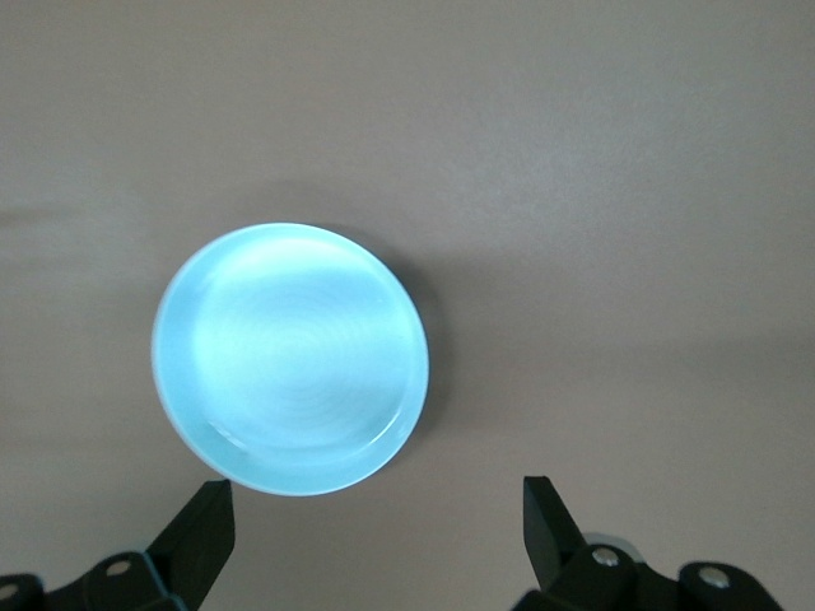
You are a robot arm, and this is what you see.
1. Teleop here, how wide is the plate located at (293, 365) so I can set the jaws? (in cm) A rough figure will do.
19 cm
